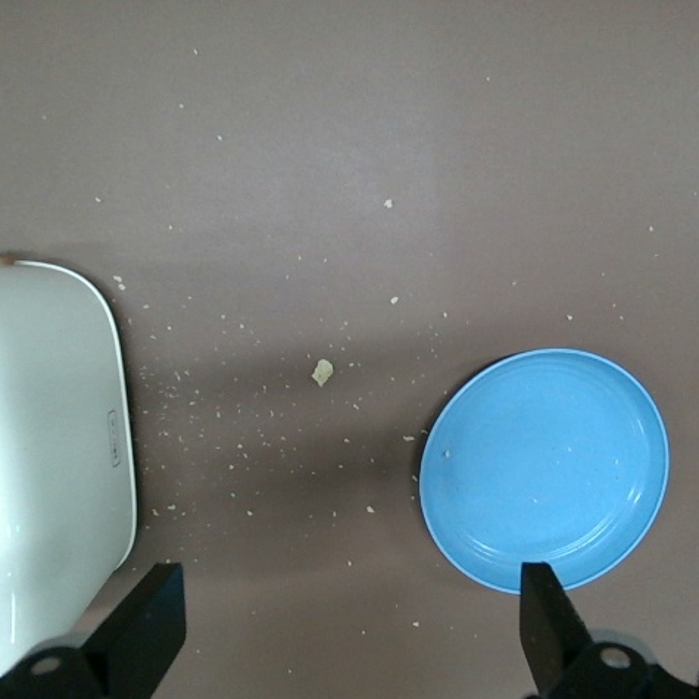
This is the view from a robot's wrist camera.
**Compute the displacement from the fingertips to the toaster at (x=16, y=442) in the end-effector frame. Answer in meters.**
0.165 m left; 0.015 m up; 0.102 m forward

**How far apart are the jaw tips and the blue plate at (x=546, y=468)? Answer in meters.**
~0.322 m

